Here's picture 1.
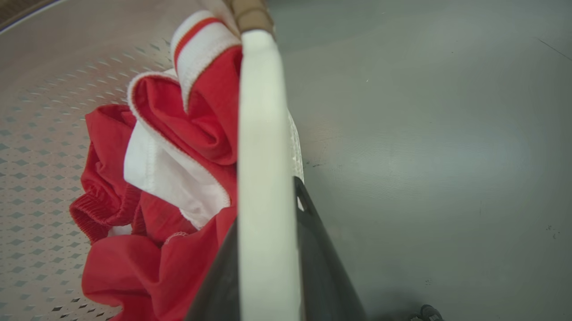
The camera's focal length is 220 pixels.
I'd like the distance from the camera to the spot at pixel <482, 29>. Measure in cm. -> Measured from the camera, the spot at pixel <482, 29> is 27.6 centimetres away.
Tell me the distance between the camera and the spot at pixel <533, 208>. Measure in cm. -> The spot at pixel <533, 208> appears at a camera distance of 25.9 centimetres.
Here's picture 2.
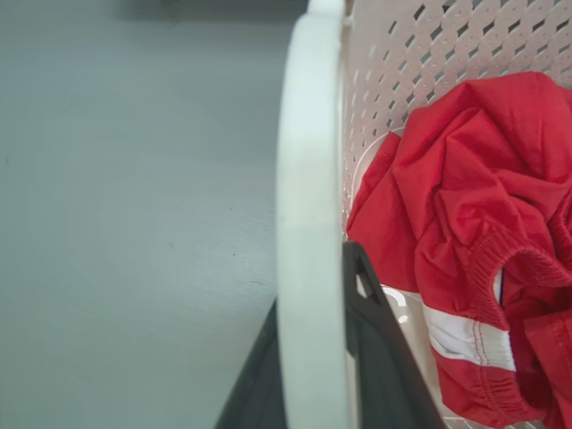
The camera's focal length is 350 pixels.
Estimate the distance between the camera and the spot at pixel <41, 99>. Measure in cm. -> The spot at pixel <41, 99> sits 25.8 centimetres from the camera.
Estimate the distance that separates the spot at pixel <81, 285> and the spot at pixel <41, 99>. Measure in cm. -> The estimated distance from the spot at pixel <41, 99> to the spot at pixel <81, 285> is 13.0 centimetres.
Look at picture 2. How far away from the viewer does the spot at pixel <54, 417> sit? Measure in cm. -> The spot at pixel <54, 417> lies at roughly 22.3 centimetres from the camera.
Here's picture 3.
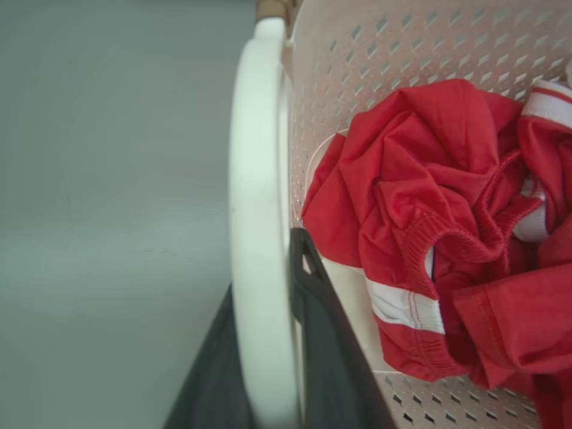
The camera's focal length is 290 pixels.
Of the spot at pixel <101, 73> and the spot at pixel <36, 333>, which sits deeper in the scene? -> For the spot at pixel <101, 73> versus the spot at pixel <36, 333>, the deeper object is the spot at pixel <101, 73>.
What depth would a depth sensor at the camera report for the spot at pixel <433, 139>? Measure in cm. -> Seen from the camera, the spot at pixel <433, 139> lies at a depth of 17.1 centimetres.
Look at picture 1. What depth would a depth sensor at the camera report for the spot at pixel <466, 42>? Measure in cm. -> The spot at pixel <466, 42> sits 27.2 centimetres from the camera.
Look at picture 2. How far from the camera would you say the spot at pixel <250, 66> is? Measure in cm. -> The distance from the camera to the spot at pixel <250, 66> comes out to 24.5 centimetres.
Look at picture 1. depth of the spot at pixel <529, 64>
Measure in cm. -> The spot at pixel <529, 64> appears at a camera distance of 26.8 centimetres.
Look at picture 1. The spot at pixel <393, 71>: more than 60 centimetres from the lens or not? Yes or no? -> no
